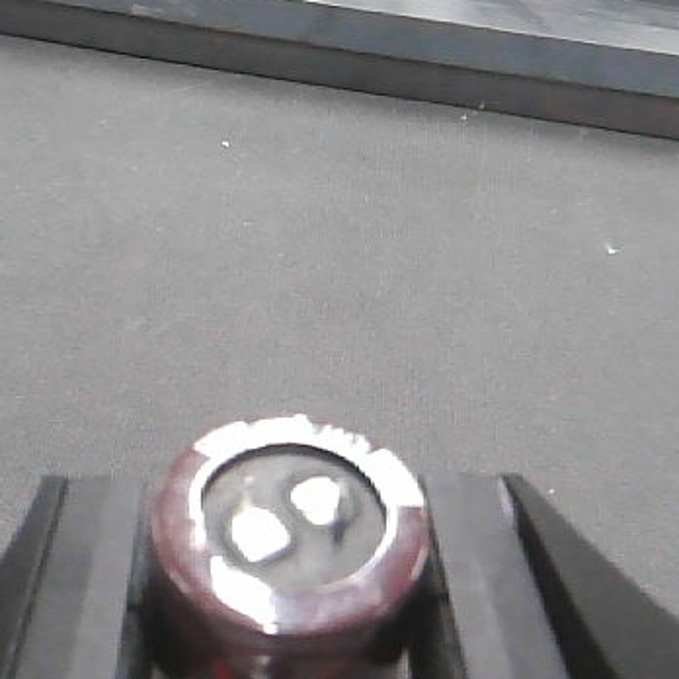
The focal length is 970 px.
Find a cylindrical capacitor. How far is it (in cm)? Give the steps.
Pixel: (287, 521)
Opposite edges: (155, 599), (406, 599)
Span in pixels = 406 - 155 = 251 px
Actual span ≈ 2.5 cm
Distance from the camera = focal length * actual span / span in pixels = 970 * 2.5 / 251 = 9.7 cm
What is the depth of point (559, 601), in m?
0.089
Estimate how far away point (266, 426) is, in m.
0.112
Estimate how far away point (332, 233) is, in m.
0.706
